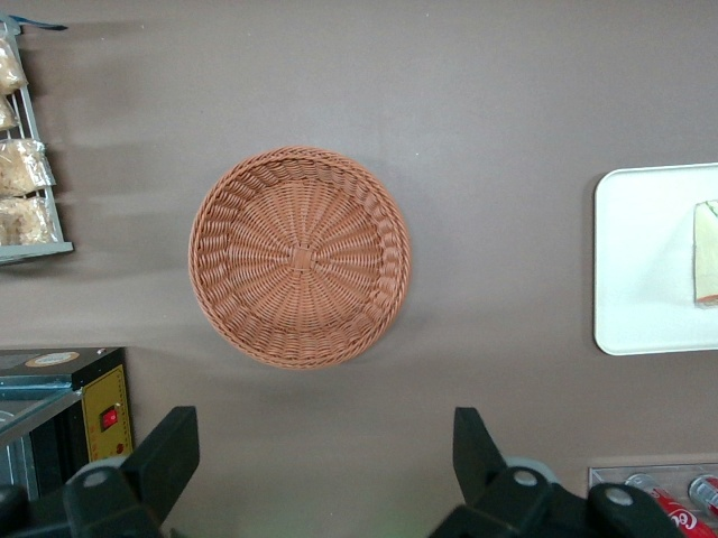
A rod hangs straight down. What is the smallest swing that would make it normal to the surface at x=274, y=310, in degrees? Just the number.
5
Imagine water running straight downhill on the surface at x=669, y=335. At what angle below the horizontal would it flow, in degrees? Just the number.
1
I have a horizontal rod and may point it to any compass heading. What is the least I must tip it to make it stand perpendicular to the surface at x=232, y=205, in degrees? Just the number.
39
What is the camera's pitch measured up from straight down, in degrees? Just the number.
7
